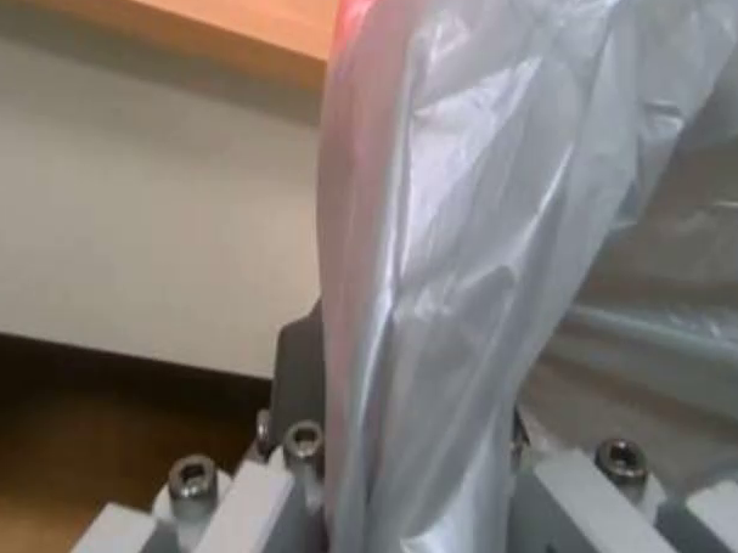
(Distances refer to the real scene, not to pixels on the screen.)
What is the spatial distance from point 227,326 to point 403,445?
0.932 feet

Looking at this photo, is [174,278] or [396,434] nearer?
[396,434]

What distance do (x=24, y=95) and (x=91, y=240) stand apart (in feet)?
0.222

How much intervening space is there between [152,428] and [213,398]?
7.6cm

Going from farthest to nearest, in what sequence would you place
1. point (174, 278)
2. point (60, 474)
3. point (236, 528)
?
point (60, 474), point (174, 278), point (236, 528)

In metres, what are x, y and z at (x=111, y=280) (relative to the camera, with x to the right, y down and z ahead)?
(-0.148, 0.002, 0.333)

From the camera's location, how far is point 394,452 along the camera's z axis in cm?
9.6

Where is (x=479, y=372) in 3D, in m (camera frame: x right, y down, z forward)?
(0.017, 0.011, 0.094)

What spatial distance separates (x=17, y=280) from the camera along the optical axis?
31.9 centimetres

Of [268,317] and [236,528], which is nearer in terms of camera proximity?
[236,528]

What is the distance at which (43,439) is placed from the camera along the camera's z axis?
21.46 inches

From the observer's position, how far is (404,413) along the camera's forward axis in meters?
0.095

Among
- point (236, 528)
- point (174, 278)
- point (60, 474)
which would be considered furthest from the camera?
point (60, 474)

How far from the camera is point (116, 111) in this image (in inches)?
11.57

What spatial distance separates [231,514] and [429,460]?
0.031 m

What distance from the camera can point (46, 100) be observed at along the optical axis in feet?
0.931

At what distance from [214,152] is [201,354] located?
104 mm

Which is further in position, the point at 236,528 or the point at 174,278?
the point at 174,278

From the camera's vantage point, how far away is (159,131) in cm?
30.4

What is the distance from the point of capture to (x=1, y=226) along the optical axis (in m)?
0.305

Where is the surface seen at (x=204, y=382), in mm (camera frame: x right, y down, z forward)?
(-185, 90, 662)

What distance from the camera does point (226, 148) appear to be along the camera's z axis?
0.316 metres

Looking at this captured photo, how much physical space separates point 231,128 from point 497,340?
246 millimetres
